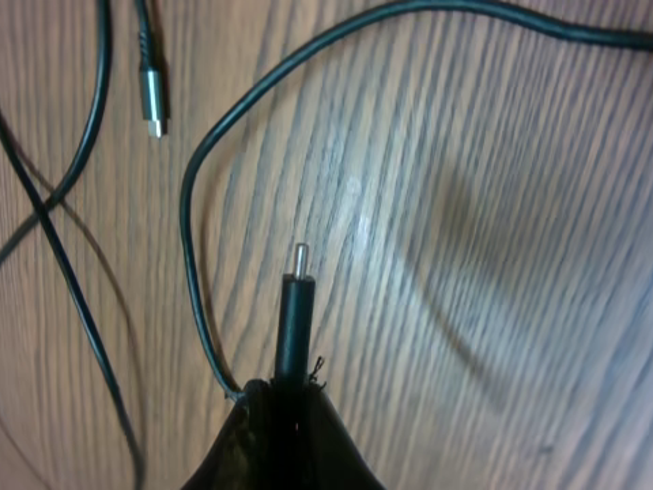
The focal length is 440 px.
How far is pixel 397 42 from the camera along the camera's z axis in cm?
15.0

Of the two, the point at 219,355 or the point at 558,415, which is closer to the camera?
the point at 558,415

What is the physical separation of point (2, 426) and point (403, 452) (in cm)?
29.2

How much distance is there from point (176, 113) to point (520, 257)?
0.148 m

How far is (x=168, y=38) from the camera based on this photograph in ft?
0.588

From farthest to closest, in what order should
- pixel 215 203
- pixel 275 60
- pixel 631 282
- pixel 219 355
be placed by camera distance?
pixel 219 355 > pixel 215 203 > pixel 275 60 > pixel 631 282

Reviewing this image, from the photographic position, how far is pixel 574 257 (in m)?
0.148

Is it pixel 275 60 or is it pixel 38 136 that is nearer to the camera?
pixel 275 60

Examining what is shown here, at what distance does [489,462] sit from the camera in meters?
0.176

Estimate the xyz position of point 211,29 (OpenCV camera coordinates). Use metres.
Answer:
(-0.046, -0.086, 0.172)

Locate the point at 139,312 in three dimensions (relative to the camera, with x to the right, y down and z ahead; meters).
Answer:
(-0.098, 0.035, 0.224)

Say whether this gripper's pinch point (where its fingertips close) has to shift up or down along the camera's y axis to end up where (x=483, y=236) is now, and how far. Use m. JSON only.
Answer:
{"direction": "up", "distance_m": 0.038}

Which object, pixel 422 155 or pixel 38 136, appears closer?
pixel 422 155

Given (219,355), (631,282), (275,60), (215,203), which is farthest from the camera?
(219,355)

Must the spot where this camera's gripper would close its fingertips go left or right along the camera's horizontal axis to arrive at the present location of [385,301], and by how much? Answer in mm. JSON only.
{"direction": "right", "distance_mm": 30}

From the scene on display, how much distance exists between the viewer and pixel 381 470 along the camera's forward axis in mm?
195

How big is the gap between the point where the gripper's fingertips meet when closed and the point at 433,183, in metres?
0.095

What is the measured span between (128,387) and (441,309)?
7.06 inches

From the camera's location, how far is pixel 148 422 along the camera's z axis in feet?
0.796

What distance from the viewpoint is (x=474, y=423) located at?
0.175m

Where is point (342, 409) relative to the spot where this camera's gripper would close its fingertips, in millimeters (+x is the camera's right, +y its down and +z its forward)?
(13, 37, 100)

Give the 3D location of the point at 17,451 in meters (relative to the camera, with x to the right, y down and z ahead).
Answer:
(-0.223, 0.149, 0.301)

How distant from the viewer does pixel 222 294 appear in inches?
7.94

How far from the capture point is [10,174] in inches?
9.21

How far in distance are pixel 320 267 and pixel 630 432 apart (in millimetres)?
121

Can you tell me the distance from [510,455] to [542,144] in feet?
0.379

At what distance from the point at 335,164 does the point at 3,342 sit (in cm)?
25.9
